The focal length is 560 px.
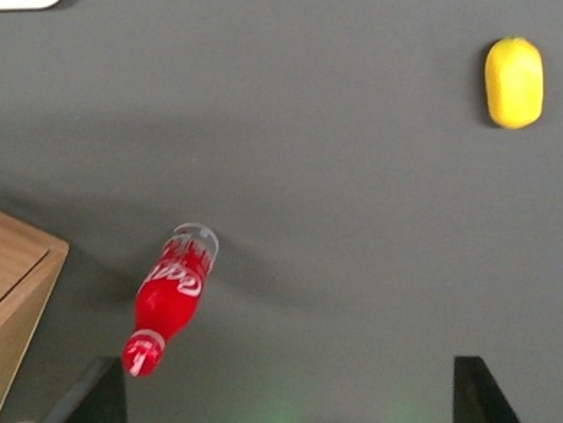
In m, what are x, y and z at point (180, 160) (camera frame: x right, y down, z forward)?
(-0.100, -0.052, 0.560)

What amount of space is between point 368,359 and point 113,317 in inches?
11.52

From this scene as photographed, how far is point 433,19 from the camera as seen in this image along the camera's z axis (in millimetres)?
485

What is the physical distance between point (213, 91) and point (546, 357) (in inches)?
18.78

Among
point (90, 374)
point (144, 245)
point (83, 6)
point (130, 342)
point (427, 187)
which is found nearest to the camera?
point (90, 374)

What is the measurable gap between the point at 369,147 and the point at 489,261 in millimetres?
185

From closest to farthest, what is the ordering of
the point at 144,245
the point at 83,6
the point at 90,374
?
1. the point at 90,374
2. the point at 83,6
3. the point at 144,245

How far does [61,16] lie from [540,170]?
47.9 cm

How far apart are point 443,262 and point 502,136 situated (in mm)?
148

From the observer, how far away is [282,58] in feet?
1.672

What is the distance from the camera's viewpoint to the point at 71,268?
2.041ft

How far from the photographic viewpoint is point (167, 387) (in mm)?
683

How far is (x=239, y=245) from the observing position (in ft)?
1.959

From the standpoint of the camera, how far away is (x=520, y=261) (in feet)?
1.915

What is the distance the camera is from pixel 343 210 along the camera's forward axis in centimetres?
57.2

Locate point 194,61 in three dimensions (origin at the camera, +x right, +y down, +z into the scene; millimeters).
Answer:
(-80, -140, 517)

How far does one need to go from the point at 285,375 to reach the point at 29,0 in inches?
18.69

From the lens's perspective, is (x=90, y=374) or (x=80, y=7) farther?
(x=80, y=7)

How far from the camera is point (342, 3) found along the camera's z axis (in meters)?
0.485

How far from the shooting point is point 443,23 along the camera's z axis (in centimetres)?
48.6

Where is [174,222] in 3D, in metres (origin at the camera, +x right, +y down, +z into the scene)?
(-0.110, 0.011, 0.590)

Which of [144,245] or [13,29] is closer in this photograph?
[13,29]

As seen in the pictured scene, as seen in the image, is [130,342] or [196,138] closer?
[130,342]
